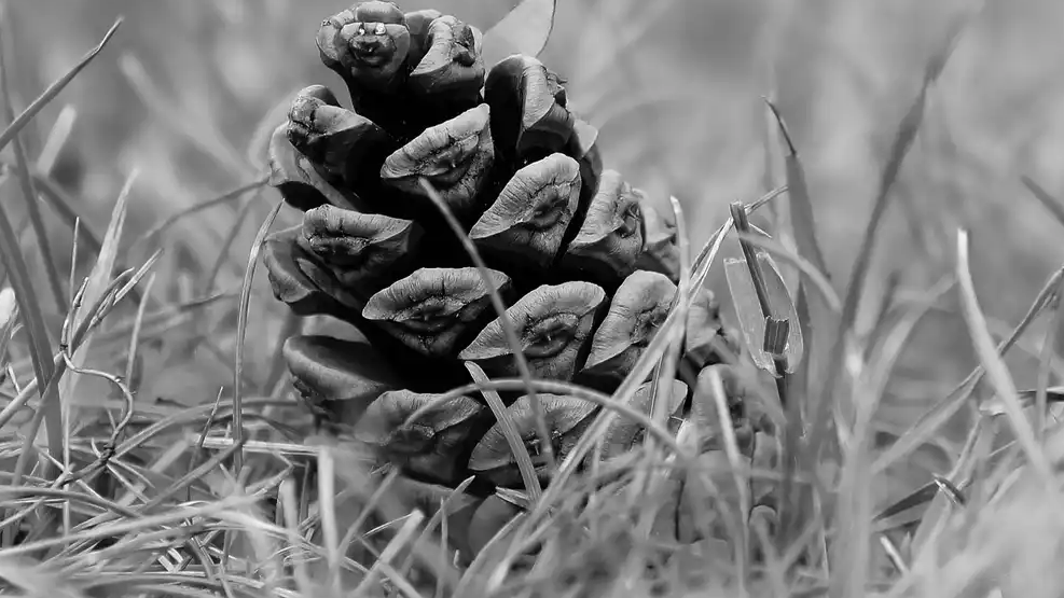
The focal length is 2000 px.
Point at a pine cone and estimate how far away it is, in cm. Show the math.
Position in the image: (427, 269)
Edges: (381, 1), (517, 510)
Size in pixels = √((517 - 381)² + (510 - 1)²) = 527 px
True size ≈ 5.5 cm
Distance from the camera = focal length · true size / size in pixels = 2000 · 5.5 / 527 = 20.9 cm
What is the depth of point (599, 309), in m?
0.210
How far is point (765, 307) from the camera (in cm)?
21.2
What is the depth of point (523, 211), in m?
0.203
